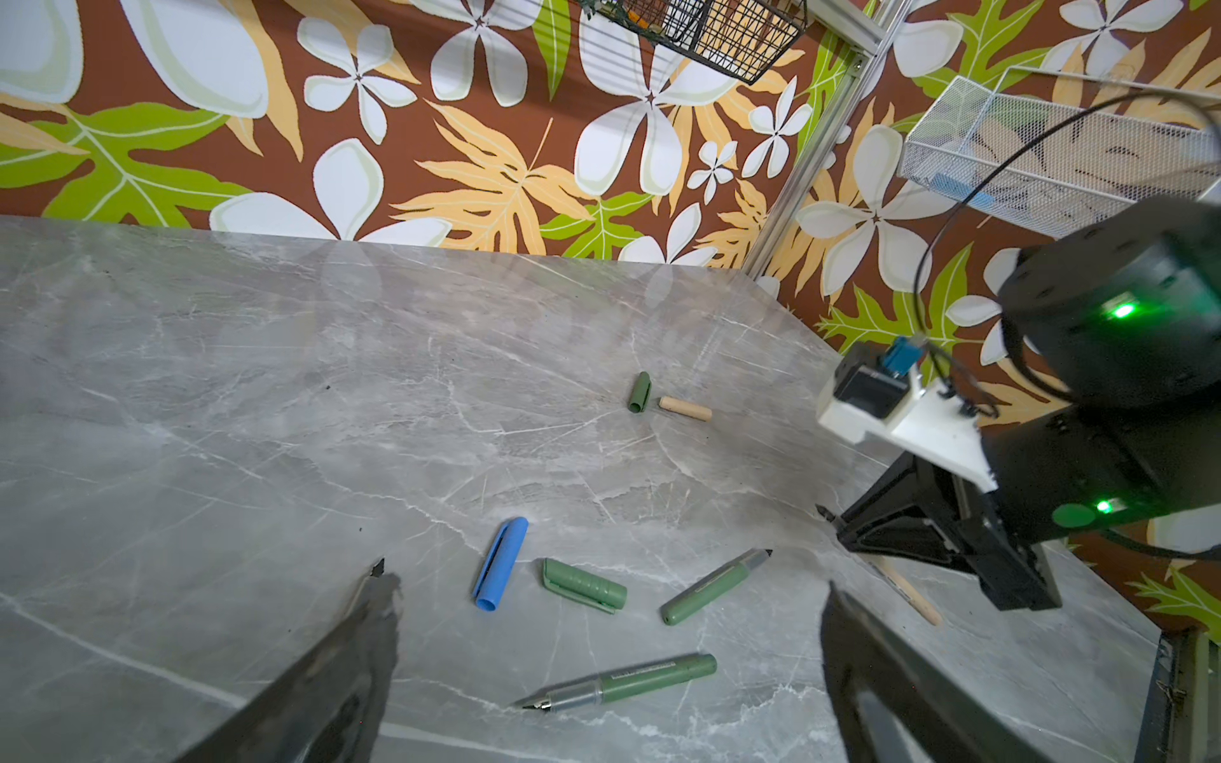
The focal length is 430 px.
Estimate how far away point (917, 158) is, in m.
0.539
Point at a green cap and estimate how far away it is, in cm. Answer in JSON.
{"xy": [640, 391], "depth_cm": 44.5}
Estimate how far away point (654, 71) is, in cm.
54.1
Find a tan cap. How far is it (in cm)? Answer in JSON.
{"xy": [685, 409], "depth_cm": 45.3}
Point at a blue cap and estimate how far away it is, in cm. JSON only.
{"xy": [501, 561], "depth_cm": 26.8}
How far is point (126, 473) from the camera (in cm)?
24.3
